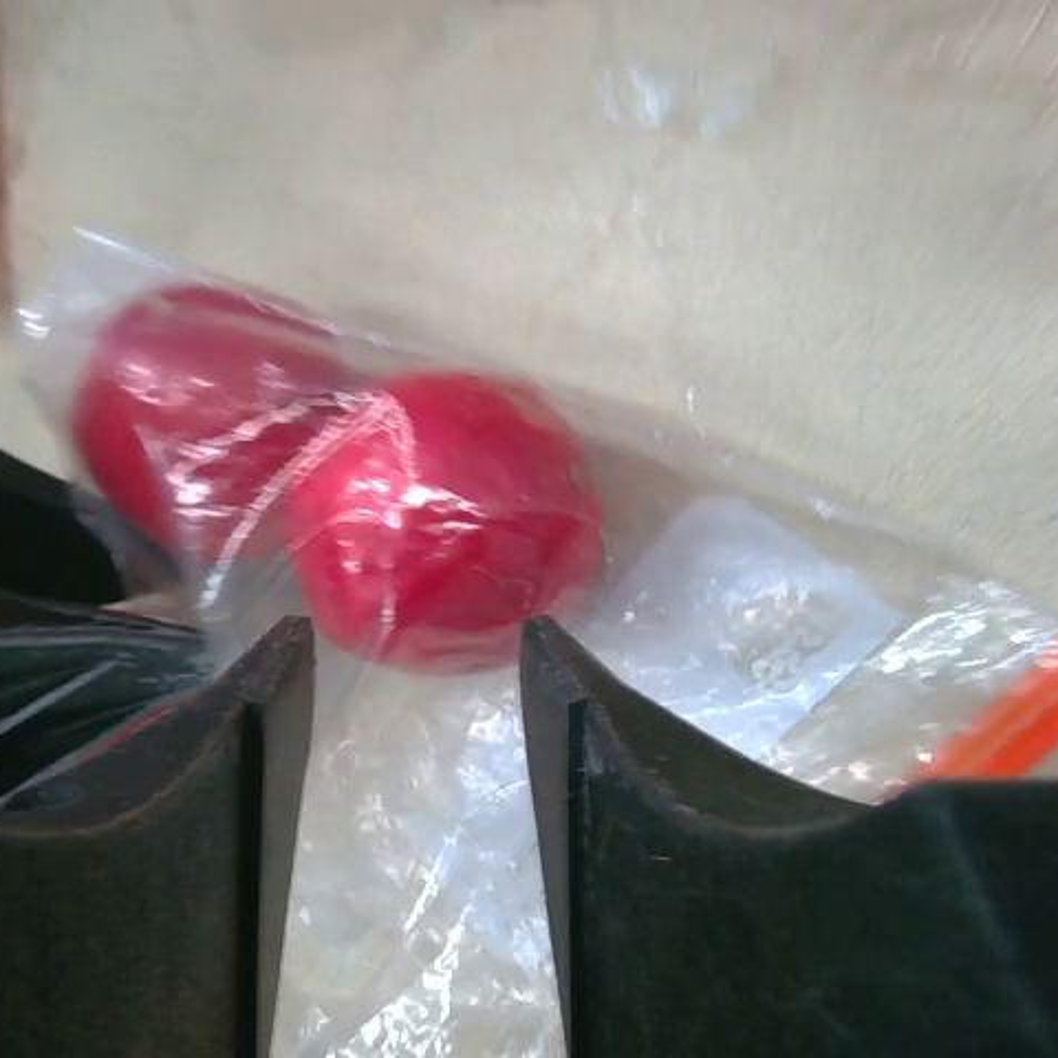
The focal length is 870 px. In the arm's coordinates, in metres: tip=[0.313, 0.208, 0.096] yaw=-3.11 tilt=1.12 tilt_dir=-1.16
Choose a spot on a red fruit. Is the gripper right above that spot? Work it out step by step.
Red fruit: pixel (444, 519)
Where the gripper would land: (626, 628)
Offset right in the image ≈ -0.009 m
Offset up in the image ≈ 0.023 m
Image right, in the arm's axes = (cos(yaw), sin(yaw)) = (cos(-3.11), sin(-3.11)) = (-1.000, -0.032)
Image up, in the arm's axes = (-sin(yaw), cos(yaw)) = (0.032, -1.000)
Move = offset right · image right + offset up · image up = -0.009 · (-1.000, -0.032) + 0.023 · (0.032, -1.000) = (0.010, -0.023) m
Goal = tip + move = (0.313, 0.208) + (0.010, -0.023) = (0.323, 0.185) m
Length of the move = √(0.010² + (-0.023)²) = 0.025 m
Lined up (within 0.02 m)? 0.025 ≥ 0.02, so no
